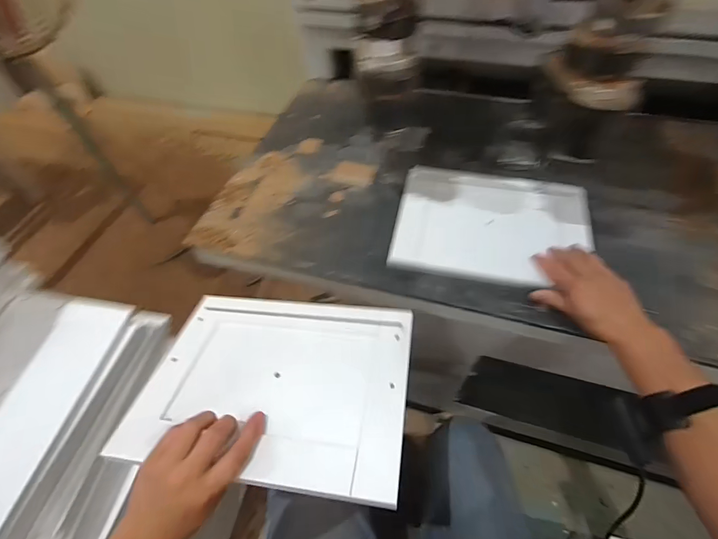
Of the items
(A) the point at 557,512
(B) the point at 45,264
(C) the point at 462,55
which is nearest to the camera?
(C) the point at 462,55

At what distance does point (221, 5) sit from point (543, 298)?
171.9 centimetres

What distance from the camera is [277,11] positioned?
1511 millimetres

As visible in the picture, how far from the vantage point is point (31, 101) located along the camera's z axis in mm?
1991

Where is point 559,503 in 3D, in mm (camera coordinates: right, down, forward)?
(545, 633, 990)

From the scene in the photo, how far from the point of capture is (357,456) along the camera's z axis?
1.111 ft

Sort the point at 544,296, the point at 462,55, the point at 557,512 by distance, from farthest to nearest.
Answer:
the point at 557,512
the point at 462,55
the point at 544,296

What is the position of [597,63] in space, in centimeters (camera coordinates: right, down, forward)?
(27.5, -23.7, 42.0)

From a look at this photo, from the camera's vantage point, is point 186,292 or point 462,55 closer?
point 462,55

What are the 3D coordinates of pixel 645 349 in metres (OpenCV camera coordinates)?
(0.313, 0.088, 0.398)

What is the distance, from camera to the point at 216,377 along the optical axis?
42.1 centimetres

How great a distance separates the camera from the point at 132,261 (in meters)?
1.44

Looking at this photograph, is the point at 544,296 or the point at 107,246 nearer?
the point at 544,296

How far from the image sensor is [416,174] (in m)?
0.65

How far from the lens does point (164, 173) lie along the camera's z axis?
1.76 m

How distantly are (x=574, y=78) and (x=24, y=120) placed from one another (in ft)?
8.64

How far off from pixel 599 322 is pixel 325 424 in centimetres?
34.1

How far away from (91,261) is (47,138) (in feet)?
3.87

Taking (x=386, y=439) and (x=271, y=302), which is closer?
(x=386, y=439)

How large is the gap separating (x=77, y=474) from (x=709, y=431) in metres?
0.70

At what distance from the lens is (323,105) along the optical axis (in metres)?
0.88

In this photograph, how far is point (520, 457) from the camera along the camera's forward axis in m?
1.08

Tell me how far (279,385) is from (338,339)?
0.09 meters
